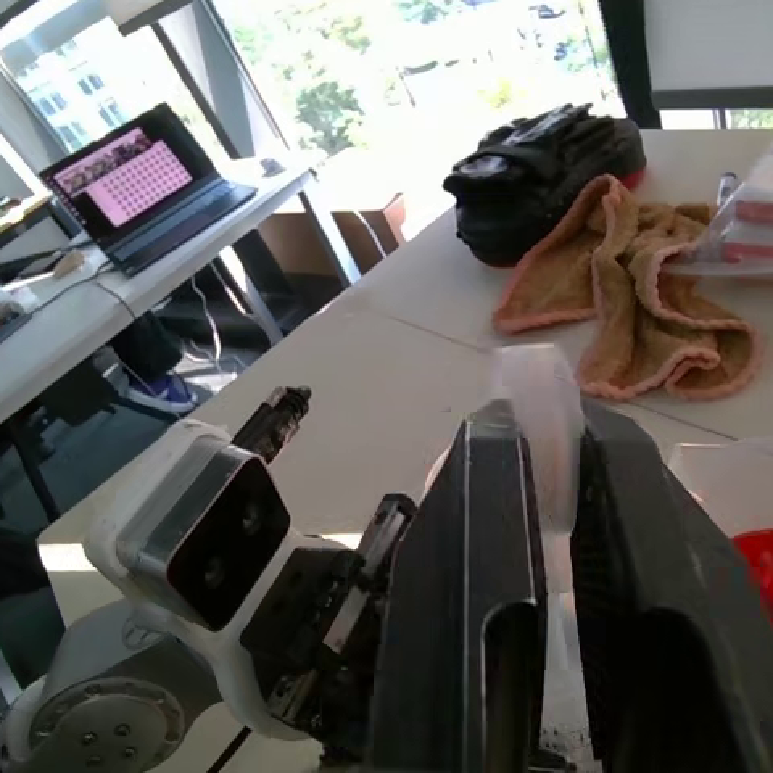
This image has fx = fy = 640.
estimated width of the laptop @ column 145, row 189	31.0 cm
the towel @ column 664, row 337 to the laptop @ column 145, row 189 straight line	133.0 cm
